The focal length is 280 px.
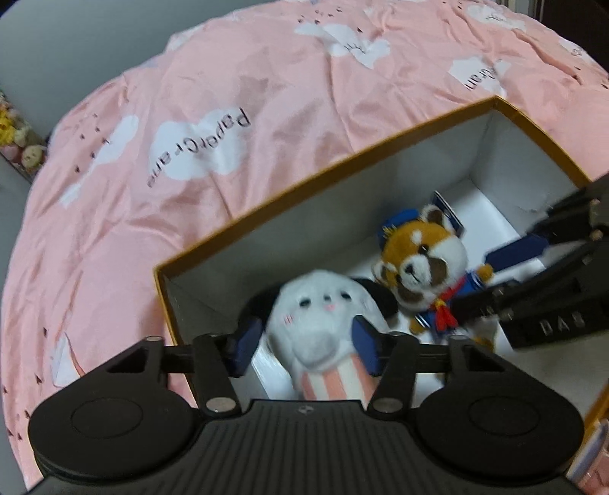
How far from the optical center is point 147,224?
262 mm

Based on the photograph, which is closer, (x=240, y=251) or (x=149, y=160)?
(x=240, y=251)

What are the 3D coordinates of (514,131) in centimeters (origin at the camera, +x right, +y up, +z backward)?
(17.6, 10.3, -17.3)

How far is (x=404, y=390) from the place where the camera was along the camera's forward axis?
6.5 cm

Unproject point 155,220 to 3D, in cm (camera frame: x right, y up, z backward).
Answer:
(-15.4, 3.5, -26.1)

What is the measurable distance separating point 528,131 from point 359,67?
26.4cm

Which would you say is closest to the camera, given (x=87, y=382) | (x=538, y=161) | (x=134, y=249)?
(x=87, y=382)

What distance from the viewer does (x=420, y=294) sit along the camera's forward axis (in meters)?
0.173

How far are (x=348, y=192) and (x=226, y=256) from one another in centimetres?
8.9

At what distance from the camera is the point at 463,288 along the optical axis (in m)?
0.175

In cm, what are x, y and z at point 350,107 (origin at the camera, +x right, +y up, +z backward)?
(5.4, 17.5, -30.2)

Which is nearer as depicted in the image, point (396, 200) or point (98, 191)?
point (396, 200)

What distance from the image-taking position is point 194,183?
284 mm

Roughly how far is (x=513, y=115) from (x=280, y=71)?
0.286 m

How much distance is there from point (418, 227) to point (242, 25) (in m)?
0.475

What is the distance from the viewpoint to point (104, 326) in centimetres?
20.1

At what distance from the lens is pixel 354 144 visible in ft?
0.950

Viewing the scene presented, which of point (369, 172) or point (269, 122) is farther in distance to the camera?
point (269, 122)

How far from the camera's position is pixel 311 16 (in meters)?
0.433

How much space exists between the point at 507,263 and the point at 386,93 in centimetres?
25.9

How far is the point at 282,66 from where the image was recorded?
321 mm

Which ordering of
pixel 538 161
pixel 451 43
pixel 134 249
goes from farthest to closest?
1. pixel 451 43
2. pixel 134 249
3. pixel 538 161

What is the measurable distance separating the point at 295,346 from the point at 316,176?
3.85 inches
